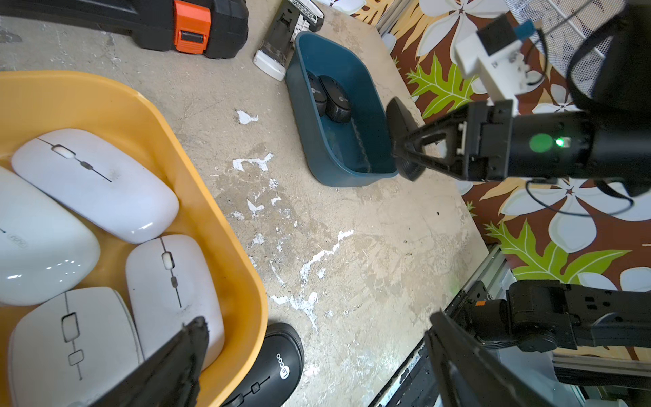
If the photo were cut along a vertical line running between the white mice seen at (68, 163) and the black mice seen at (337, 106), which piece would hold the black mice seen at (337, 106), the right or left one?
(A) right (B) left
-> A
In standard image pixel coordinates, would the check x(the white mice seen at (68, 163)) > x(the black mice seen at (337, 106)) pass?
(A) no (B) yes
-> A
